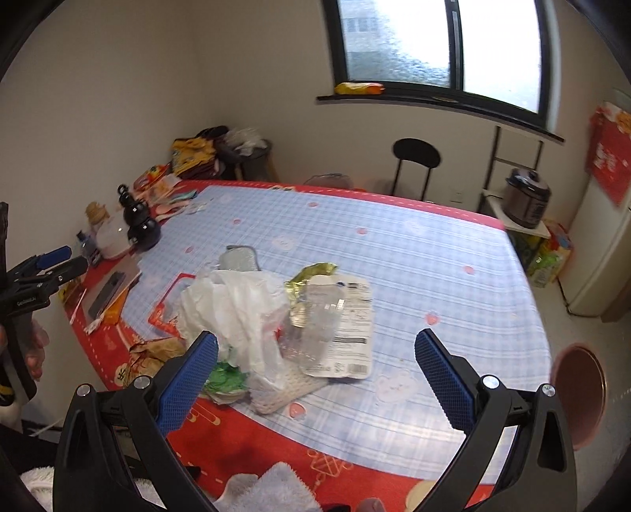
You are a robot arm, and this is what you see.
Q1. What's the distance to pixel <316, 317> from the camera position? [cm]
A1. About 36.3 centimetres.

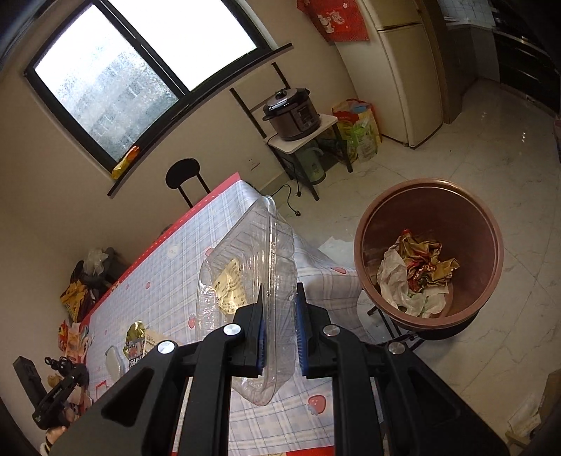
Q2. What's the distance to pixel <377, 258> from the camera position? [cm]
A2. About 38.0 centimetres.

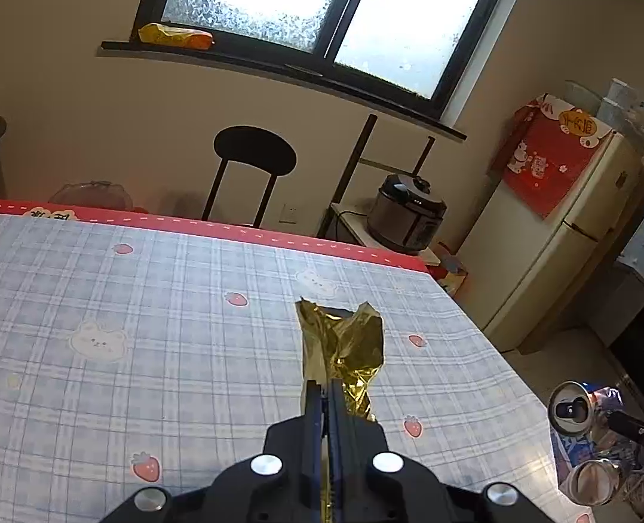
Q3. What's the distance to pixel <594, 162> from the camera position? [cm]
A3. About 125.7 centimetres.

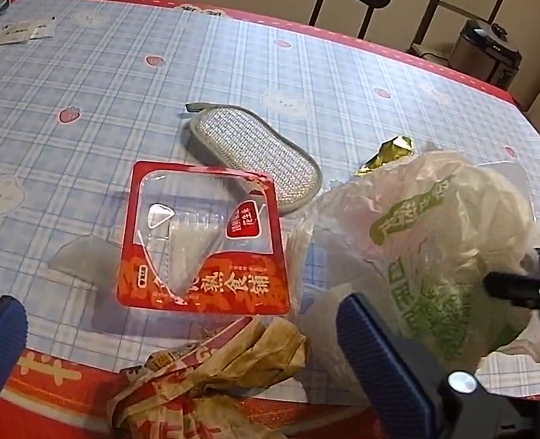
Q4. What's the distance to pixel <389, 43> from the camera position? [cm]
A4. About 159.9 centimetres.

